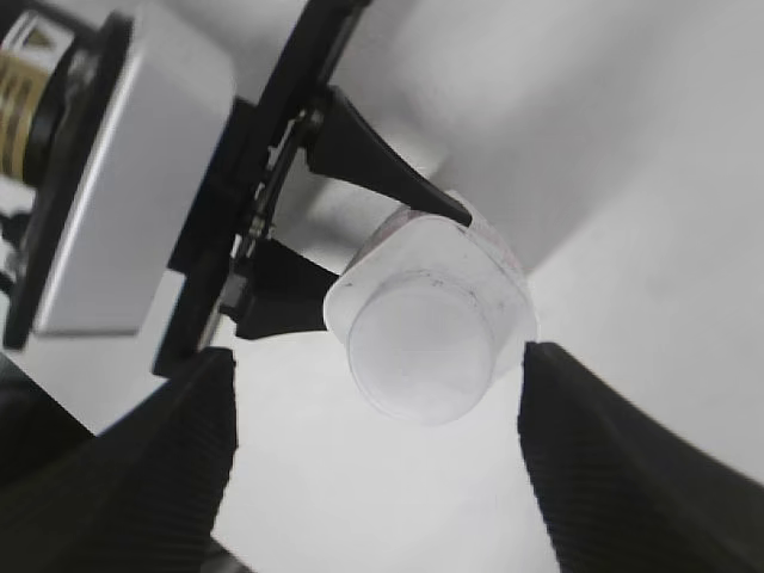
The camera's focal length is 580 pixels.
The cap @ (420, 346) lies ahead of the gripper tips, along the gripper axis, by 3.5 cm.
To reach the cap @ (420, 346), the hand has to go right.
